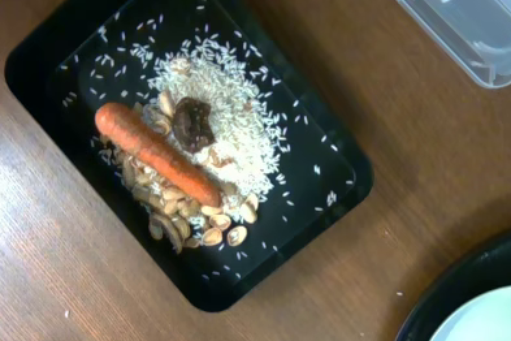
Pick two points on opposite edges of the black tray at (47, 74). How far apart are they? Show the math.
Physical size ≈ 19.5 cm
Opposite edges: (102, 196), (276, 48)
Size in the image = √((276 − 102)² + (196 − 48)²) = 228 px
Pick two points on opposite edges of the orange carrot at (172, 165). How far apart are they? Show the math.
Physical size ≈ 12.2 cm
Opposite edges: (100, 108), (220, 204)
Size in the image = √((220 − 100)² + (204 − 108)²) = 154 px
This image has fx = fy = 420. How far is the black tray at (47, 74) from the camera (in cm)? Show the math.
Depth = focal length × physical size ÷ size in the image = 420 × 19.5 ÷ 228 = 35.9 cm
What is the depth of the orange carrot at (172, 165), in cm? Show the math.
Depth = focal length × physical size ÷ size in the image = 420 × 12.2 ÷ 154 = 33.3 cm
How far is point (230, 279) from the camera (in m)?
0.39
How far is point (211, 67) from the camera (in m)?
0.36
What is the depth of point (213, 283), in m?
0.39
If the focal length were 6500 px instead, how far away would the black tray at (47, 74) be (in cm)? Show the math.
Depth = focal length × physical size ÷ size in the image = 6500 × 19.5 ÷ 228 = 555.9 cm
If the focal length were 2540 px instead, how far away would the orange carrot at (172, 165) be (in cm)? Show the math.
Depth = focal length × physical size ÷ size in the image = 2540 × 12.2 ÷ 154 = 201.2 cm
